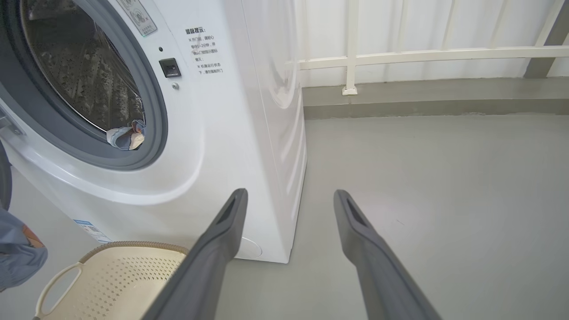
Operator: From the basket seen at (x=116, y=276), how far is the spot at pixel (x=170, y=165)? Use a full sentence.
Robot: Measured point to point, the basket seen at (x=116, y=276) and the spot at pixel (x=170, y=165) are 13.3in apart.
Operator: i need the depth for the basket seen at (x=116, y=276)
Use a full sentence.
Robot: Looking through the camera, the basket seen at (x=116, y=276) is about 18.6in away.
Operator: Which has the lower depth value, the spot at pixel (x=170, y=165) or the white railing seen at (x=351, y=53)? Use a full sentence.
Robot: The spot at pixel (x=170, y=165) and the white railing seen at (x=351, y=53) differ in depth, and the closer of them is the spot at pixel (x=170, y=165).
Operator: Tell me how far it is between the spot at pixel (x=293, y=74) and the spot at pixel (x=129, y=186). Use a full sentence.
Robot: Measured point to point, the spot at pixel (x=293, y=74) and the spot at pixel (x=129, y=186) are 16.6in apart.
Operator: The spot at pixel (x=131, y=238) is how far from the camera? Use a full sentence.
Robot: The camera is separated from the spot at pixel (x=131, y=238) by 20.7in.
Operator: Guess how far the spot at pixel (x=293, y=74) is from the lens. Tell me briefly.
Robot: The spot at pixel (x=293, y=74) sits 20.3in from the camera.
